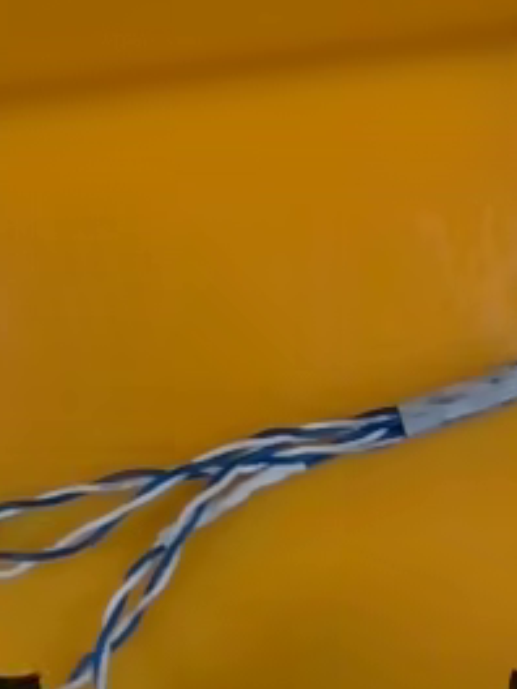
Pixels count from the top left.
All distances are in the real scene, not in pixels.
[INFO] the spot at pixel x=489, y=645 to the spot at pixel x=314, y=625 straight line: 3 cm
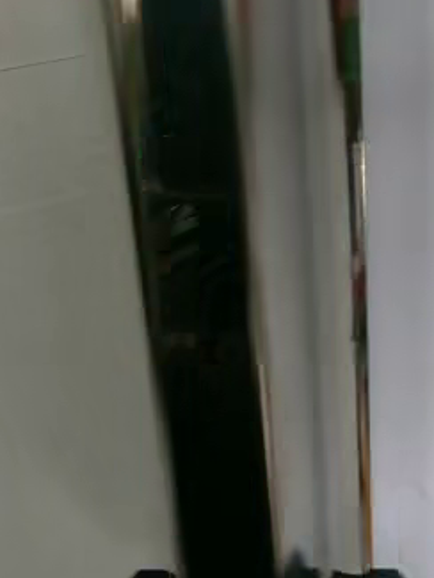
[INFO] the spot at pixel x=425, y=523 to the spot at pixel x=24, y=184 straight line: 8 cm
